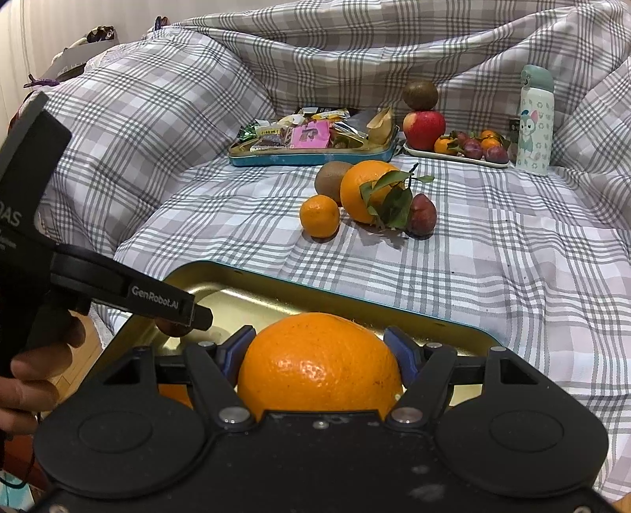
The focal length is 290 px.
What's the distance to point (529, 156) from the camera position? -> 0.382 meters.
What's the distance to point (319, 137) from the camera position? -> 0.468 meters.
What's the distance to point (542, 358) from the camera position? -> 0.175 meters.
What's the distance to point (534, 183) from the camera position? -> 0.367 meters.
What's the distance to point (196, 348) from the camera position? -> 0.090 meters.
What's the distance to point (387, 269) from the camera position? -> 0.267 meters.
